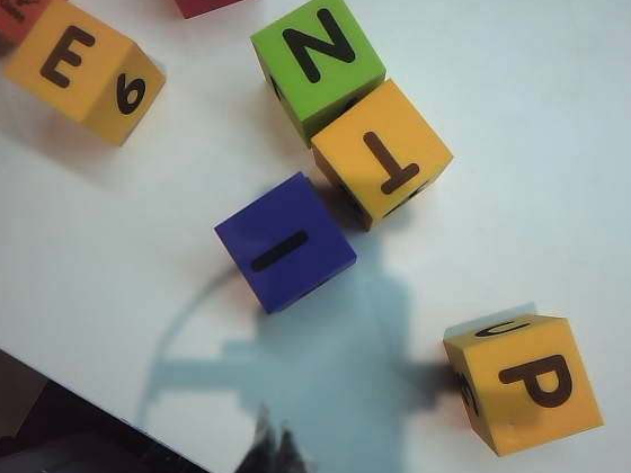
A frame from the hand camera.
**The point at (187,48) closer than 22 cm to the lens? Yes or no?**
No.

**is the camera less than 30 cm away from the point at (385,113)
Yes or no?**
Yes.

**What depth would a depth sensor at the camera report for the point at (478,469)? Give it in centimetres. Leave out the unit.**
27.7

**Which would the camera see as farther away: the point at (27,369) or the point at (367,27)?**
point at (27,369)

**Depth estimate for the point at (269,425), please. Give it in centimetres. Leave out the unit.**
28.6

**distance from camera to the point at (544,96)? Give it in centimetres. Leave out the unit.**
29.8

